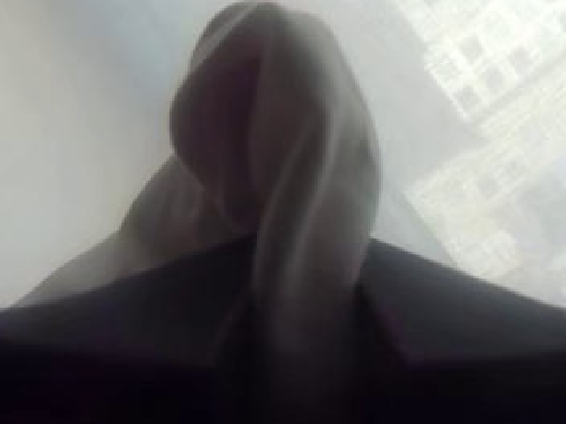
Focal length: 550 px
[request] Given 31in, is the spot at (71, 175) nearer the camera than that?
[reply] Yes.
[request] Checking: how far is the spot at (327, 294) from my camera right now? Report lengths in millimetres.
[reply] Approx. 78mm.
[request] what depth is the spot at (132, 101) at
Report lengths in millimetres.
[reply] Approx. 348mm.
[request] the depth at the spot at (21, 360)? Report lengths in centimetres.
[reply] Approx. 4cm.
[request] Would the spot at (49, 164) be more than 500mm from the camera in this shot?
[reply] No.
